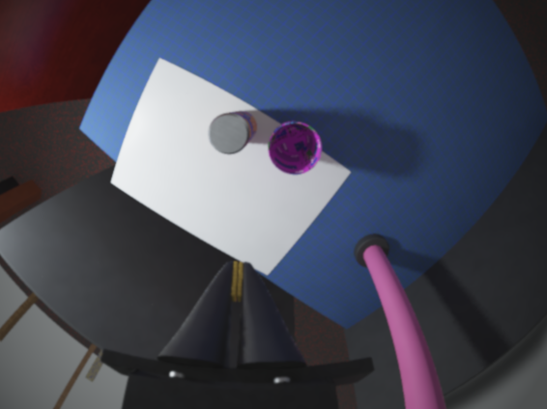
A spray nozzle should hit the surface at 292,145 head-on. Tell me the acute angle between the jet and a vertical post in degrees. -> 0
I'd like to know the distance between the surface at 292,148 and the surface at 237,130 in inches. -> 6.1
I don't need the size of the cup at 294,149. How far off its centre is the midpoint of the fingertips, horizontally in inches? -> 1.7
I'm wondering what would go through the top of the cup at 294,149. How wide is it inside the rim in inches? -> 3.2
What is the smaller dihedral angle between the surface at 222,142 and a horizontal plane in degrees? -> 0
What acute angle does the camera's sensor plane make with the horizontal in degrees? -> 24
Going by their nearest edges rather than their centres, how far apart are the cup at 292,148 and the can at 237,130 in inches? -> 1.2
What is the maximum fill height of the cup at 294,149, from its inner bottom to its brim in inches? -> 3.9
